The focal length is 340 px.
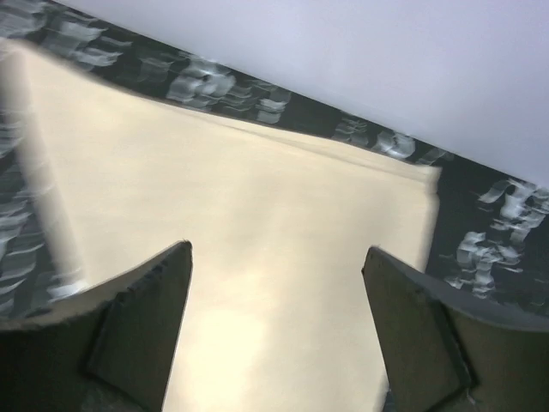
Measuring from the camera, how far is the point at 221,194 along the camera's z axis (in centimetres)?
32.8

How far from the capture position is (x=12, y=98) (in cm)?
35.8

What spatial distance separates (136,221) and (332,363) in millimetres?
223

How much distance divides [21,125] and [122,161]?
119 millimetres

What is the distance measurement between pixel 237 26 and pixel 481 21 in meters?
0.201

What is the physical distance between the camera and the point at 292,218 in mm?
321

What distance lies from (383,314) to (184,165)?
267 mm

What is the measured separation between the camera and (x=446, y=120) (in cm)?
31.0

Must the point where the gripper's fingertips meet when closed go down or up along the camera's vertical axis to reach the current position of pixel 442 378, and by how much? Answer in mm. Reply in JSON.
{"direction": "down", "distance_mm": 19}

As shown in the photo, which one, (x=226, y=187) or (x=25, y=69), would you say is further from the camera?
(x=25, y=69)

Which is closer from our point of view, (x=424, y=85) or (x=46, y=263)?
(x=424, y=85)

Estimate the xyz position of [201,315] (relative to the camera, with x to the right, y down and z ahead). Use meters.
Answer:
(-0.069, 0.096, 0.303)

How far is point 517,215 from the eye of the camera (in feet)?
1.055

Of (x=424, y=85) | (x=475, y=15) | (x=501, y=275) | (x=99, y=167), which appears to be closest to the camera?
(x=475, y=15)

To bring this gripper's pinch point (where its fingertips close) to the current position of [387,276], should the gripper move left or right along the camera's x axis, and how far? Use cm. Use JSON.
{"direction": "right", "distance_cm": 3.9}

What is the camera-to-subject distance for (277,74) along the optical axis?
35.2 centimetres

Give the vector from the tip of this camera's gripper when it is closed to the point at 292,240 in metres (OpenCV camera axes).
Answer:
(0.016, 0.010, 0.167)

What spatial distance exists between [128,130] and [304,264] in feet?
0.738

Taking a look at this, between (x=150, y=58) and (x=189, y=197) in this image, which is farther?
(x=150, y=58)

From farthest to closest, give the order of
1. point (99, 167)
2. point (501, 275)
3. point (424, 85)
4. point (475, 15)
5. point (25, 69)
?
point (25, 69), point (99, 167), point (501, 275), point (424, 85), point (475, 15)

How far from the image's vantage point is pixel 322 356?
29.3 centimetres

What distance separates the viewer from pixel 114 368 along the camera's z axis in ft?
0.264

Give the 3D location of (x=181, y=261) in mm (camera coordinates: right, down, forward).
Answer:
(-38, 20, 133)

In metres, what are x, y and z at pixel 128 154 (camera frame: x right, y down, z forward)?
(-0.152, -0.055, 0.339)

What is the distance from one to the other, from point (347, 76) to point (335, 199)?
11.5 cm

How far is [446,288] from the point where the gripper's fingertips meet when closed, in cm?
7.5

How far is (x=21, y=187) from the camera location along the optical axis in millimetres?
337
